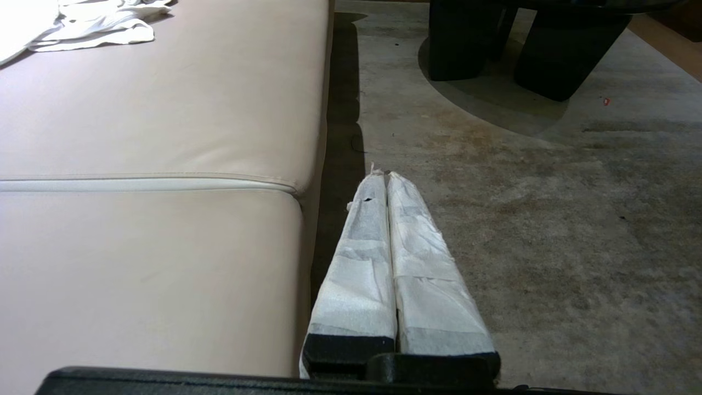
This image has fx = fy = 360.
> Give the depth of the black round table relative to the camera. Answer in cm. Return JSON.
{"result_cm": 122.9}
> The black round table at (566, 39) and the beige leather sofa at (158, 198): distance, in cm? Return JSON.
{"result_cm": 139.7}
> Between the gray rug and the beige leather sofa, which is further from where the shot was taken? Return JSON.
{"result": "gray rug"}
